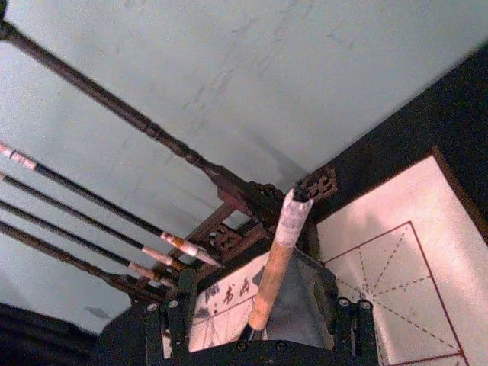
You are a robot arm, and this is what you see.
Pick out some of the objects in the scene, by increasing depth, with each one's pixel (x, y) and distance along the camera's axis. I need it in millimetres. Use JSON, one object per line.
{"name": "calligraphy grid paper", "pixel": [408, 246], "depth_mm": 235}
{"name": "calligraphy grid paper", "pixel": [223, 310], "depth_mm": 403}

